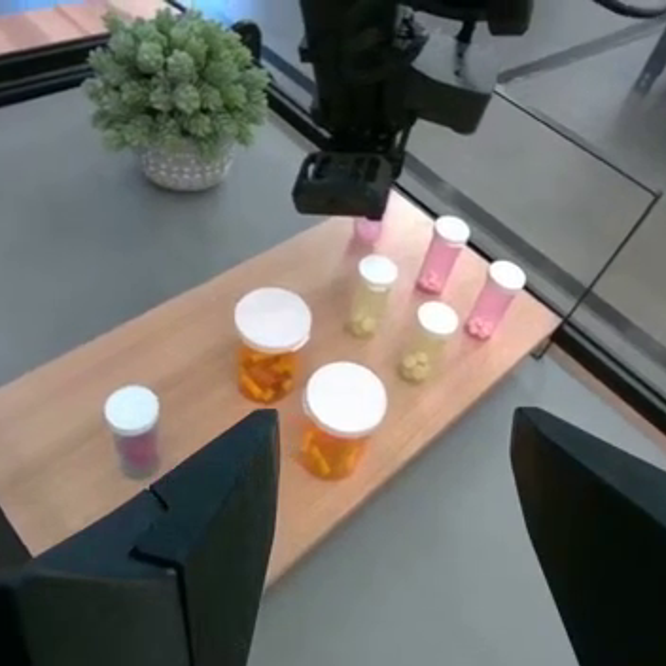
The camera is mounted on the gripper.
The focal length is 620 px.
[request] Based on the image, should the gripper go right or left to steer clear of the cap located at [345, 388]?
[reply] right
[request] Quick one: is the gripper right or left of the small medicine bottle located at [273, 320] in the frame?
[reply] right
